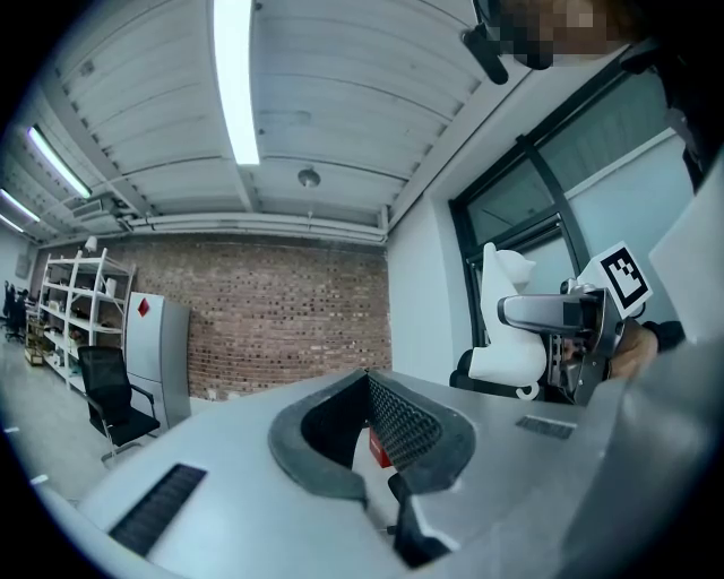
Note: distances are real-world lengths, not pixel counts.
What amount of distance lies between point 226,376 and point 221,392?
0.767 feet

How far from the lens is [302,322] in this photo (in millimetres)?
1943

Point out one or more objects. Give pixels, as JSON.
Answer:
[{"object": "soap dish", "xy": [500, 331]}]

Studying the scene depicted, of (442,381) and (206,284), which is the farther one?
(206,284)

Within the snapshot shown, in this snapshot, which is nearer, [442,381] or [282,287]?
[442,381]

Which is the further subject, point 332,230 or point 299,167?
point 332,230

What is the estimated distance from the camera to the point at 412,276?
1.820 metres

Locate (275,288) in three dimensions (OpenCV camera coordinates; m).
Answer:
(-1.086, 0.039, 1.930)

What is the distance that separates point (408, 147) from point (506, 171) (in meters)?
0.905

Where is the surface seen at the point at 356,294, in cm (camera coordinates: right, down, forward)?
(-10.4, 11.6, 223.1)

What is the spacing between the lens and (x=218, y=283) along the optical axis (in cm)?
171.8

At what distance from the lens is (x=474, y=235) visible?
152.5cm

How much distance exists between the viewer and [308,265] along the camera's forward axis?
2124 mm

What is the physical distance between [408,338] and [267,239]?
216.0cm

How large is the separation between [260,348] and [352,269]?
4.970 ft

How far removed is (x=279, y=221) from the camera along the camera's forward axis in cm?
174.3

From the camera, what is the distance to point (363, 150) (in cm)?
133.5

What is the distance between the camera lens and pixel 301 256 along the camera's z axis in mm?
2121
